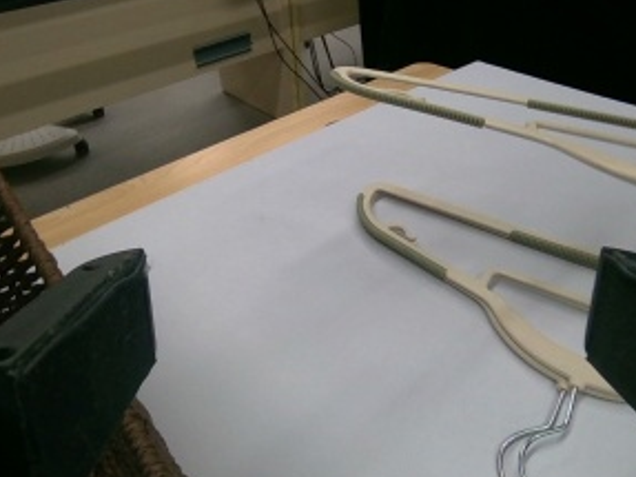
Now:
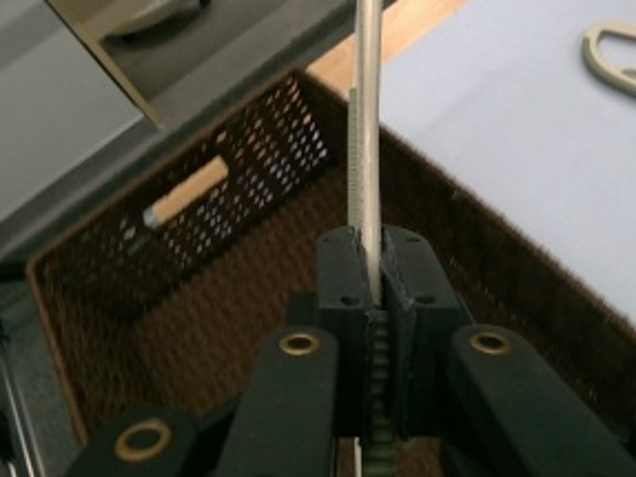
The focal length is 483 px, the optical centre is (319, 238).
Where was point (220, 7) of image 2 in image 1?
[96, 161]
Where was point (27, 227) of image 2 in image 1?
out of view
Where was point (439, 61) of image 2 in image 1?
[218, 202]
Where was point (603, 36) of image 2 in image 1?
[380, 197]
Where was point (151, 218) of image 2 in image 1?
out of view
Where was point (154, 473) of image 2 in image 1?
on the gripper
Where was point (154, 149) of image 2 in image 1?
out of view
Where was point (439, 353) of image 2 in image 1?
on the gripper
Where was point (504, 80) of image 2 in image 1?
[276, 227]
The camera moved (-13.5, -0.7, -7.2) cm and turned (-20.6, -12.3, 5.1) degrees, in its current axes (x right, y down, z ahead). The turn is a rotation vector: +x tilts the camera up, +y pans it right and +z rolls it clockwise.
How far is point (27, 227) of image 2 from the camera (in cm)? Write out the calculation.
In image 1: out of view, so can't triangulate
Depth by eye ≈ 144.5 cm
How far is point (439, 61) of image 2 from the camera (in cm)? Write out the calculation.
In image 1: (218, 202)
Lens distortion: small
With the camera's turn undone = (218, 202) rotated by (20.6, 12.3, -5.1) degrees = (308, 22)
Parallax in x = 308 − 439 = -131 px
Pixels from centre = 308 − 319 = -11 px
Depth = (focal length × move right − pixels from centre × move ahead) / parallax = (483 × (-13.5) − (-11) × (-7.2)) / (-131) = (-6520.5 − 79.2) / (-131) = -6599.7 / (-131) = 50.4 cm
